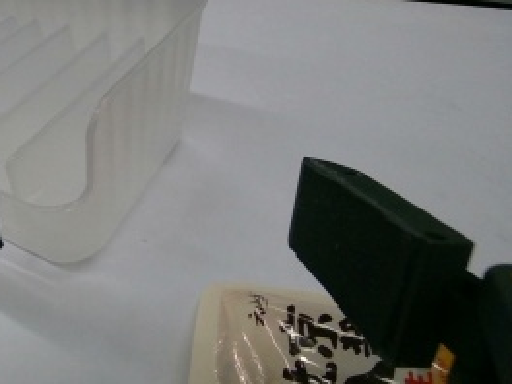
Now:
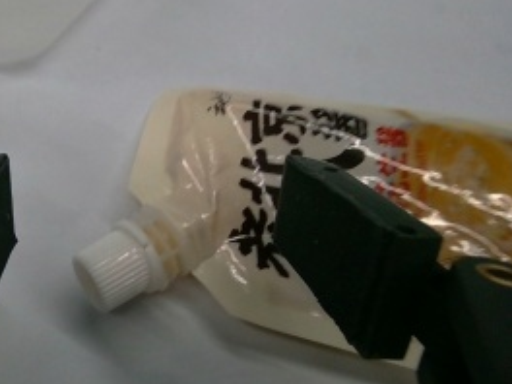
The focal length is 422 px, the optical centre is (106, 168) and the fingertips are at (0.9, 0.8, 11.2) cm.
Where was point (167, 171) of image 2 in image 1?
[220, 379]
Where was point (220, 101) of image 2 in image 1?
[258, 308]
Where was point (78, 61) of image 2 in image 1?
[130, 255]
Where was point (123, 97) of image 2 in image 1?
[172, 294]
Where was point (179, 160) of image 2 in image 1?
[229, 367]
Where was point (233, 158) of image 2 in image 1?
[276, 371]
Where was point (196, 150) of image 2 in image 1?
[243, 359]
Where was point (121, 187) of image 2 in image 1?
out of view
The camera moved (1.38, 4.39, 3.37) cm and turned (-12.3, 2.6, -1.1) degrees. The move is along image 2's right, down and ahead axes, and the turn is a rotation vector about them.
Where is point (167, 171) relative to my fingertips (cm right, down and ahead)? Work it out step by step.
In image 1: (220, 379)
Lens distortion: small
With the camera's turn undone = (220, 379) rotated by (12.3, -2.6, 1.1) degrees = (189, 275)
Shift in y = 275 − 171 = 104 px
Pixels from centre = 275 − 168 = 107 px
Depth = (focal length × move down − pixels from centre × move ahead) ÷ shift = (422 × 4.39 − 107 × 3.37) ÷ 104 = (1852.58 − 360.59) ÷ 104 = 1491.99 ÷ 104 = 14.3 cm
Right of the camera = (x − centre x) × depth ÷ focal length = (167 − 106) × 14.3 ÷ 422 = 2.1 cm
Down from the camera = (y − centre y) × depth ÷ focal length = (171 − 168) × 14.3 ÷ 422 = 0.1 cm
From the fingertips = (right, down, depth) − fingertips = (2.1, 0.1, 14.3) − (0.9, 0.8, 11.2) = (1.2, -0.7, 3.1) cm
Would the fingertips close on that exact spot? no
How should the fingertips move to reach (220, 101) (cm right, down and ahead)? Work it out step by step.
In image 1: (258, 308)
Lens distortion: small
With the camera's turn undone = (258, 308) rotated by (12.3, -2.6, 1.1) degrees = (229, 214)
Shift in y = 214 − 101 = 113 px
Pixels from centre = 214 − 168 = 46 px
Depth = (focal length × move down − pixels from centre × move ahead) ÷ shift = (422 × 4.39 − 46 × 3.37) ÷ 113 = (1852.58 − 155.02) ÷ 113 = 1697.56 ÷ 113 = 15.0 cm
Right of the camera = (x − centre x) × depth ÷ focal length = (220 − 106) × 15.0 ÷ 422 = 4.1 cm
Down from the camera = (y − centre y) × depth ÷ focal length = (101 − 168) × 15.0 ÷ 422 = -2.4 cm
From the fingertips = (right, down, depth) − fingertips = (4.1, -2.4, 15.0) − (0.9, 0.8, 11.2) = (3.2, -3.2, 3.8) cm
Would the fingertips close on that exact spot? no
